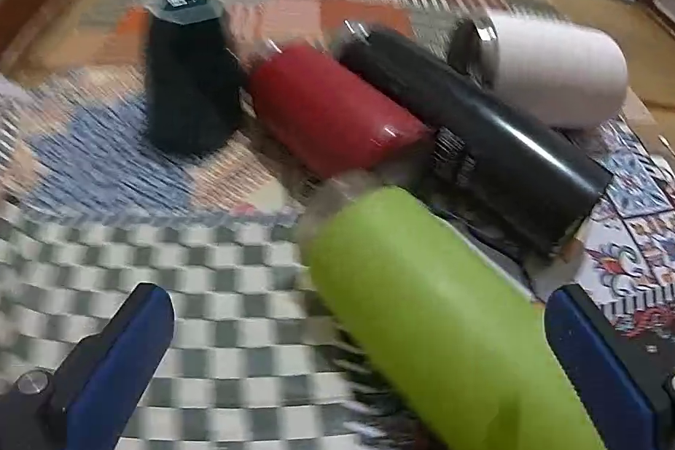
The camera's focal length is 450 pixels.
Would the lime-green cup located at column 461, row 346 need a longer hook than the black flask located at column 490, row 142 to pull it in to the camera?
[A] yes
[B] no
Answer: B
If someone behind the camera can't find the dark green cup located at column 192, row 84, should I say check to the left or right of the black flask located at column 490, row 142?
[A] right
[B] left
Answer: B
If the image were displayed upside down on a monitor, which of the lime-green cup located at column 461, row 346 or the dark green cup located at column 192, row 84 would a viewer see further down the screen?
[A] the lime-green cup
[B] the dark green cup
Answer: B
With the origin at the dark green cup located at column 192, row 84 and x increasing to the right in the image, is the red cup located at column 334, row 113's x coordinate negative or positive?
[A] positive
[B] negative
Answer: A
A rangefinder aimed at the lime-green cup located at column 461, row 346 accidentally measured the dark green cup located at column 192, row 84 instead. Is the resulting reading for the lime-green cup located at column 461, row 346 too low or too high?
[A] too low
[B] too high
Answer: B
Turned a quarter turn clockwise, would the red cup located at column 334, row 113 sit above the black flask located at column 490, row 142 in the picture?
[A] yes
[B] no
Answer: A
